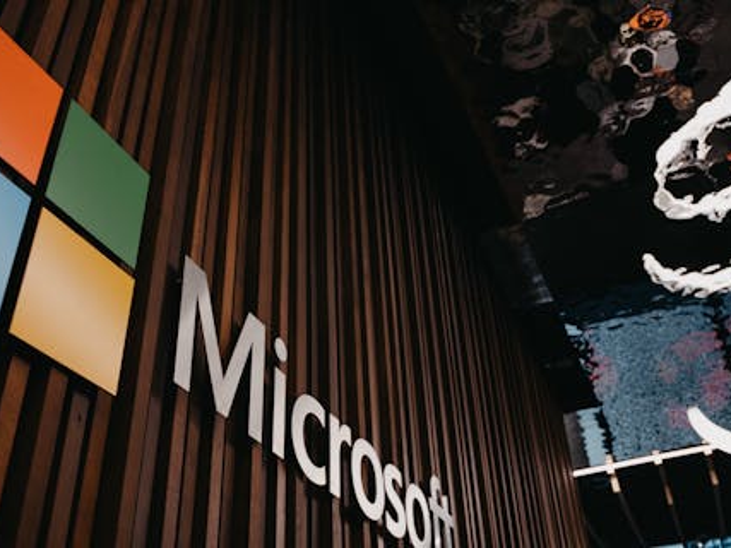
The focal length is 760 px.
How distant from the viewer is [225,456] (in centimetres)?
183

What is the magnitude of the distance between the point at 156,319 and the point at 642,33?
11.4ft

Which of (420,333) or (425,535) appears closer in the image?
(425,535)

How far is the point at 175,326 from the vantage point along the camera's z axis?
1.70m

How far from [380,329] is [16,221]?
1935mm

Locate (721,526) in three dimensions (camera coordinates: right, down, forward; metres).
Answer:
(4.09, 2.92, 9.09)

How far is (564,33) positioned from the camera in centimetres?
415

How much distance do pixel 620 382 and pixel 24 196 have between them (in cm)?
697

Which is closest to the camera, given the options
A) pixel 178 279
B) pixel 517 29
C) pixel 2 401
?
pixel 2 401

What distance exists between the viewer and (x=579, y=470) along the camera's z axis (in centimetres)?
919

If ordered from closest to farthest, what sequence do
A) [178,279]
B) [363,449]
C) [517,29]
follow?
[178,279] → [363,449] → [517,29]

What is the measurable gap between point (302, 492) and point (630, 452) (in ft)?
24.6

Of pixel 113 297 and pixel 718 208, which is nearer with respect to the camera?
pixel 113 297

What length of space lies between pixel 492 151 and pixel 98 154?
361 centimetres

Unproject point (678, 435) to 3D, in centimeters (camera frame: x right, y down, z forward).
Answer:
(335, 174, 842)

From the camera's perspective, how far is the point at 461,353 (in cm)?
428

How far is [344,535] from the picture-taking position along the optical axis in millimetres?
2315

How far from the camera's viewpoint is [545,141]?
4784 millimetres

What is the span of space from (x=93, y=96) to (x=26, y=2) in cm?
24

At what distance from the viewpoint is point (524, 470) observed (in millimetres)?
4993

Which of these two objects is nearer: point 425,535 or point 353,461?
point 353,461

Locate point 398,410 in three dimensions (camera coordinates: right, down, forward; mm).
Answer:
(126, 540, 3015)

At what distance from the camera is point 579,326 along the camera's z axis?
6.66 metres
